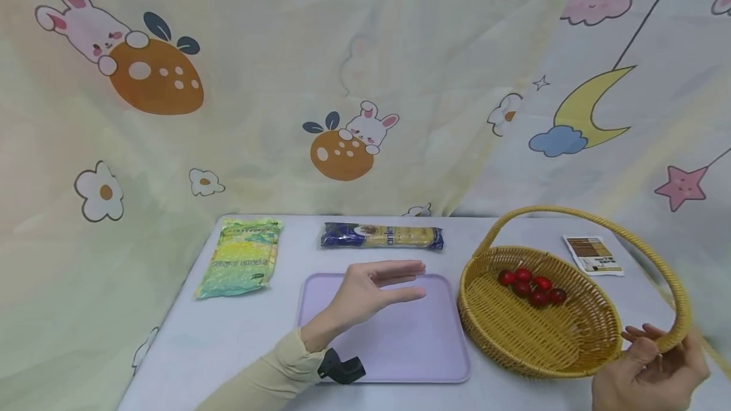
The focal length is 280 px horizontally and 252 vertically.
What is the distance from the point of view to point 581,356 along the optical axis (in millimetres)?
479

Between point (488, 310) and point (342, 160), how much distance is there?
435mm

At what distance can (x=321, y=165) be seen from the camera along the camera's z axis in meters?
0.605

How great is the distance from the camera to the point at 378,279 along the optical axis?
1.353ft

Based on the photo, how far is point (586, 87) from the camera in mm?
501

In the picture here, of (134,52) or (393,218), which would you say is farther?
(393,218)

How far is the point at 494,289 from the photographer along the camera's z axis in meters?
0.582

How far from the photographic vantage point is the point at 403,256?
2.131 feet

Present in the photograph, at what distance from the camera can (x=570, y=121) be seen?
548 mm

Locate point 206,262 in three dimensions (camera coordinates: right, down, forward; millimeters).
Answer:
(-352, 139, 621)

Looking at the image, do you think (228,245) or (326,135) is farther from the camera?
(228,245)

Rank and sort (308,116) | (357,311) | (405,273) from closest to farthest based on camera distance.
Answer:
(357,311) → (405,273) → (308,116)

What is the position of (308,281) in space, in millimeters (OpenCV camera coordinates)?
(-117, 175, 582)

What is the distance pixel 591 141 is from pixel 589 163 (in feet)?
0.239

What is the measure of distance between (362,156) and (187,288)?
46.8 centimetres

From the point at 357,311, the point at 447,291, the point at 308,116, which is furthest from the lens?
the point at 447,291

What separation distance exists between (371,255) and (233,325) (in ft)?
1.010

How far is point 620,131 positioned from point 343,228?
599mm

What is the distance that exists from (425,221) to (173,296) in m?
0.582

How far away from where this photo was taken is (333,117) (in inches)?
20.54

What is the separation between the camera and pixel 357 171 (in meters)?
0.606

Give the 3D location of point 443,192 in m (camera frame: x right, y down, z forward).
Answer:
(0.191, -0.034, 0.696)

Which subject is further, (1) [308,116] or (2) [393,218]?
(2) [393,218]
